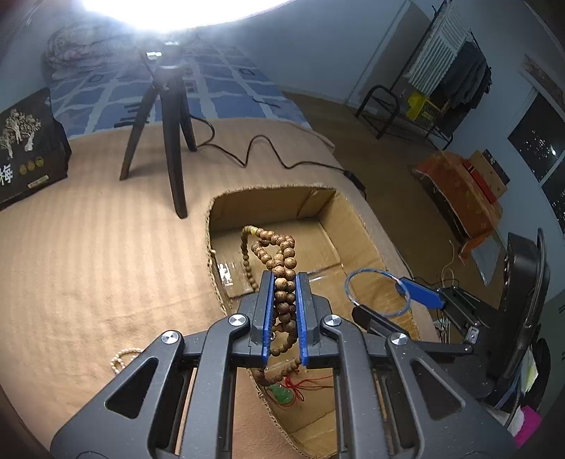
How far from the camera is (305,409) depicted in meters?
0.156

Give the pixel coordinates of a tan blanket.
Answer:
[88,247]

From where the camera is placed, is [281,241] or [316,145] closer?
[281,241]

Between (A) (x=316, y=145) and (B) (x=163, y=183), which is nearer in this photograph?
(B) (x=163, y=183)

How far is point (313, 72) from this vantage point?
140.6 centimetres

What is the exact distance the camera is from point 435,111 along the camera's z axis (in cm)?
151.1

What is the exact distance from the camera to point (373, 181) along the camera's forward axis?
1094mm

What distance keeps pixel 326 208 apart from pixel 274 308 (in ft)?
0.646

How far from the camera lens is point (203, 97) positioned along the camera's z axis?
0.456 meters

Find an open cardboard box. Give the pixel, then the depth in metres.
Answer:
[268,201], 0.243 metres

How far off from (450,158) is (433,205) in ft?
1.242

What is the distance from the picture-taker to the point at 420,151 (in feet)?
5.996

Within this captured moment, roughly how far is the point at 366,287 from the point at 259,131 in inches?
13.36

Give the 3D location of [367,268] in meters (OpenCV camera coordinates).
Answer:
(0.101, 0.054, 0.241)

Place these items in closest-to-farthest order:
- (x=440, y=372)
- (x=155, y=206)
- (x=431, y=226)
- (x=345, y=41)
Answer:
1. (x=440, y=372)
2. (x=155, y=206)
3. (x=431, y=226)
4. (x=345, y=41)

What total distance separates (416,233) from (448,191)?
53.5 centimetres

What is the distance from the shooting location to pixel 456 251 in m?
1.031

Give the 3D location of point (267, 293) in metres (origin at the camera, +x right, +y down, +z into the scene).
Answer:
(-0.007, 0.033, 0.098)

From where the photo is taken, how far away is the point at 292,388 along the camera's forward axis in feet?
0.544

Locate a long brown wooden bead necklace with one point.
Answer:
(283, 261)
